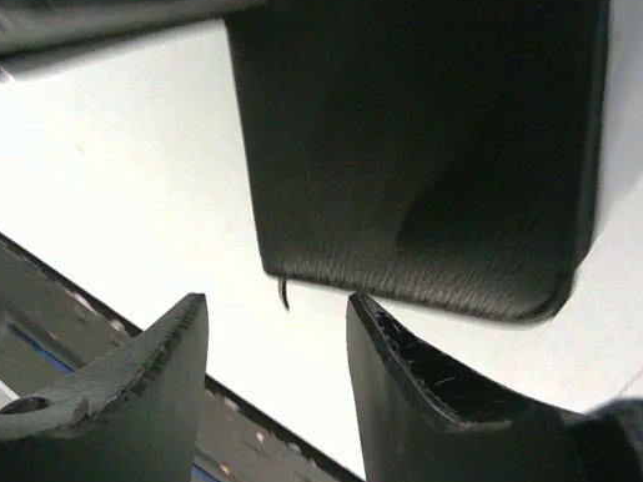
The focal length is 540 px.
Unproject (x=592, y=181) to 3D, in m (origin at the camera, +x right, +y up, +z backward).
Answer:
(0.074, 0.016, -0.154)

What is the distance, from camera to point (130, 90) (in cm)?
21.9

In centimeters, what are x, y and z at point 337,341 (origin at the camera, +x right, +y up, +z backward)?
(0.6, -4.0, -21.7)

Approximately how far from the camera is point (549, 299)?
170 millimetres

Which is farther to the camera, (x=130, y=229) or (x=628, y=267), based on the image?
(x=130, y=229)

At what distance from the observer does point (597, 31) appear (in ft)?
0.45

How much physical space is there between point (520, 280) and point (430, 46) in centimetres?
7.5

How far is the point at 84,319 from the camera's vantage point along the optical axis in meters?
0.29

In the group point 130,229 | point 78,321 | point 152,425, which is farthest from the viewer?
point 78,321

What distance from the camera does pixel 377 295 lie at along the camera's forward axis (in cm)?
18.9

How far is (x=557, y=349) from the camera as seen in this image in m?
0.18

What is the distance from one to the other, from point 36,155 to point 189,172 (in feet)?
0.33

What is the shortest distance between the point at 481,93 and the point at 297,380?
143 mm

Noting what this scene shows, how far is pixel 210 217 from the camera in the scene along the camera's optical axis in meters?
0.22

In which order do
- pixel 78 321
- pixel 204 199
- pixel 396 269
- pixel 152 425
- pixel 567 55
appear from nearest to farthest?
pixel 152 425 < pixel 567 55 < pixel 396 269 < pixel 204 199 < pixel 78 321

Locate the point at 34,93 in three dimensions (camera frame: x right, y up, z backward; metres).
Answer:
(-0.138, 0.071, -0.247)

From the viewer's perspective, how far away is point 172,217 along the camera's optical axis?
0.769 ft

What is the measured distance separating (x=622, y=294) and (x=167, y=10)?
0.15 m

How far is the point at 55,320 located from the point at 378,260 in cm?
21.7

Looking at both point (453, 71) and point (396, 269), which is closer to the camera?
point (453, 71)

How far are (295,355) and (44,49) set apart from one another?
14.9cm

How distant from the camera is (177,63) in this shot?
20.4 centimetres
